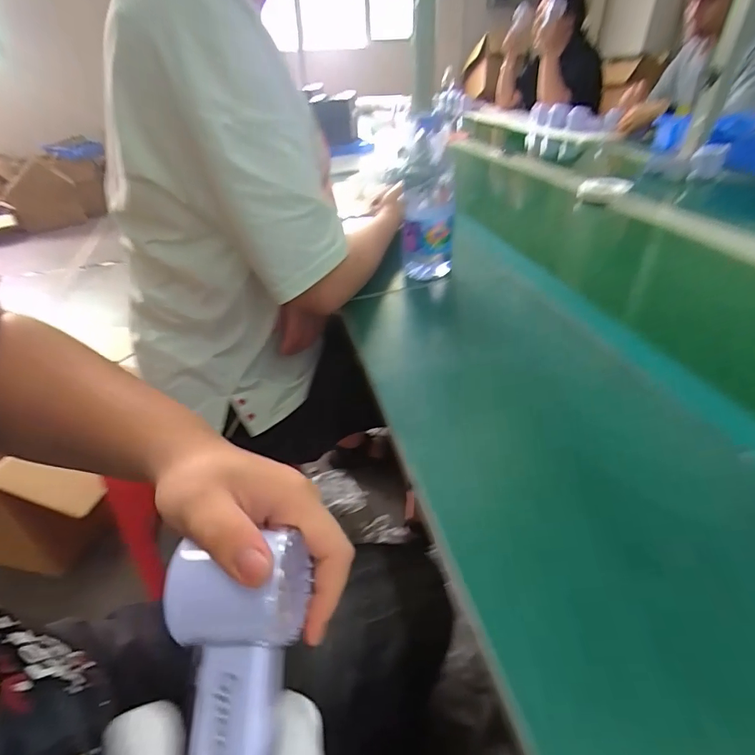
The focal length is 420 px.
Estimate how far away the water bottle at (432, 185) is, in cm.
55.9
